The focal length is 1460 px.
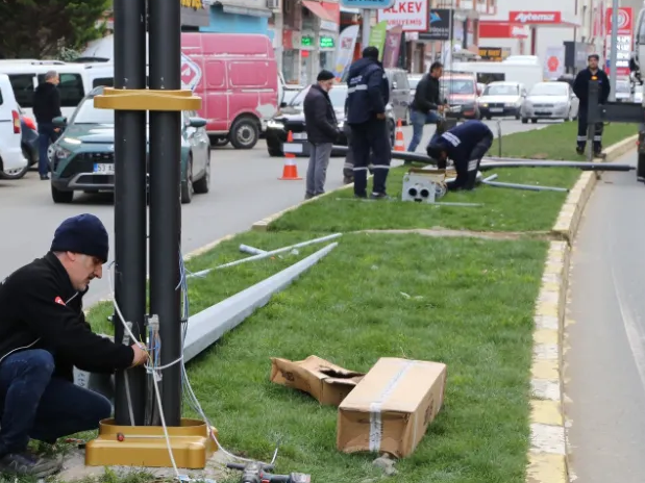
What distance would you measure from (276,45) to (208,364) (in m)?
48.5

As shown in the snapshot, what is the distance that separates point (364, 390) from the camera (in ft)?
21.2

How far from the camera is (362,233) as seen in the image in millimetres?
14106

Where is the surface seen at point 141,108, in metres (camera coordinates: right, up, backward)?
(-0.70, 0.52, -5.66)

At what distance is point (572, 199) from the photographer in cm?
1881

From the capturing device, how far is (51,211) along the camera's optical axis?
18.3 m

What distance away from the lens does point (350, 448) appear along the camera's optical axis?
20.0 feet

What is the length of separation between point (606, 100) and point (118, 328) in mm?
23249

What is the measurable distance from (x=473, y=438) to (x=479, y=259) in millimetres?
6123

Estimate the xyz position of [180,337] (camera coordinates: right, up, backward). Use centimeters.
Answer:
(-58, -40, -597)

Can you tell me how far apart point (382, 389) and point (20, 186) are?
16970mm

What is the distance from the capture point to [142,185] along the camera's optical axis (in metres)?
5.76

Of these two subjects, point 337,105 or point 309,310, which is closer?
point 309,310

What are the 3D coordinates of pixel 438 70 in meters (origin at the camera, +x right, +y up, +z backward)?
(1.97, 2.93, -24.94)

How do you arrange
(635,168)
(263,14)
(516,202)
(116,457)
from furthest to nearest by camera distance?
(263,14), (635,168), (516,202), (116,457)

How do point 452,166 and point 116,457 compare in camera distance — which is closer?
point 116,457

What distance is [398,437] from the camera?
606cm

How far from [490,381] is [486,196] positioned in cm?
1097

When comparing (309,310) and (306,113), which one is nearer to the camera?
(309,310)

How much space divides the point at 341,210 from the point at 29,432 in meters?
10.4

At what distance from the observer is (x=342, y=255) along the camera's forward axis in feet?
40.8

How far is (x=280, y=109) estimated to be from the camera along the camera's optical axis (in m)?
32.4

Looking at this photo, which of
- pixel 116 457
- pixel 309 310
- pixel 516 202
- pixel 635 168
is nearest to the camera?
pixel 116 457
